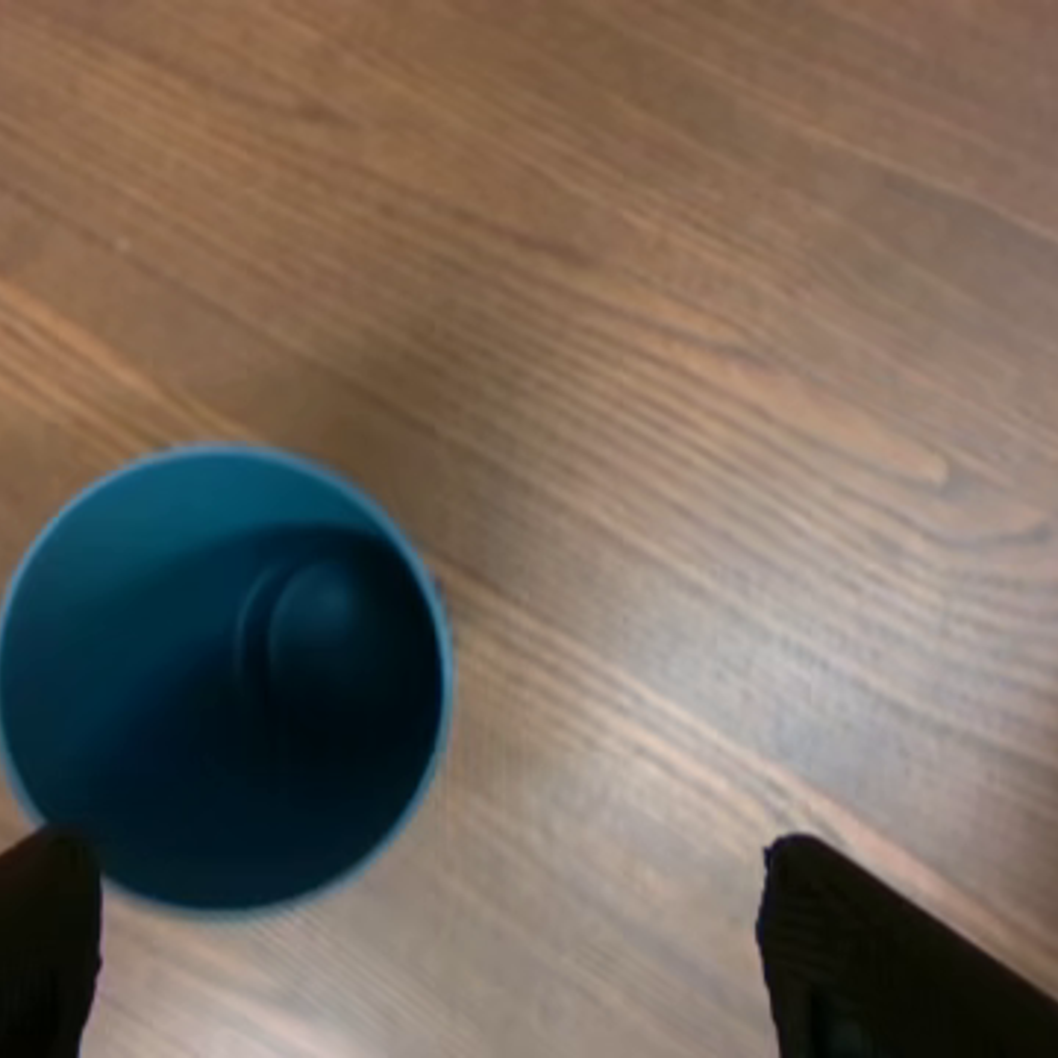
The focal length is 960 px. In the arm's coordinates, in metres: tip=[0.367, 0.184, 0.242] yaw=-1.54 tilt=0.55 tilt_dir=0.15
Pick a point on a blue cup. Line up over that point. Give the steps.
Blue cup: pixel (221, 659)
Spot straight below the gripper: (482, 690)
Offset right in the picture ≈ -0.082 m
Offset up in the picture ≈ 0.011 m
Picture right, in the arm's axes = (cos(yaw), sin(yaw)) = (cos(-1.54), sin(-1.54)) = (0.031, -1.000)
Picture up, in the arm's axes = (-sin(yaw), cos(yaw)) = (1.000, 0.031)
Move = offset right · picture right + offset up · picture up = -0.082 · (0.031, -1.000) + 0.011 · (1.000, 0.031) = (0.008, 0.082) m
New position = tip + move = (0.367, 0.184) + (0.008, 0.082) = (0.375, 0.266) m
Length of the move = √(0.008² + 0.082²) = 0.082 m
Already lined up (within 0.02 m)? 0.082 ≥ 0.02, so no
